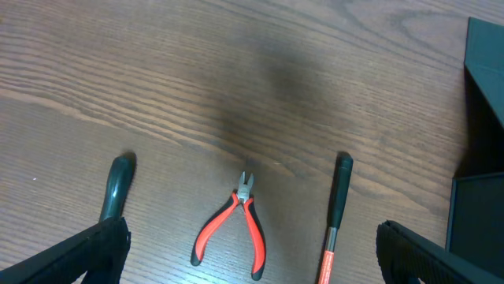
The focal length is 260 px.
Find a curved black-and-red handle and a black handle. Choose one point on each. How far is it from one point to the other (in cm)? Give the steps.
Curved black-and-red handle: pixel (217, 219), depth ~ 26.8 cm
Black handle: pixel (121, 173), depth ~ 26.7 cm
Offset in the image plane ~ 11.2 cm
Depth offset = 26.8 - 26.7 = 0.1 cm
Distance = sqrt(offset in the image plane**2 + depth offset**2) = sqrt(11.2**2 + 0.1**2) = 11.2 cm
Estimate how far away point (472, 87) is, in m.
0.338
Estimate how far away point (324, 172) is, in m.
0.298
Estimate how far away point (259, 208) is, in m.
0.283
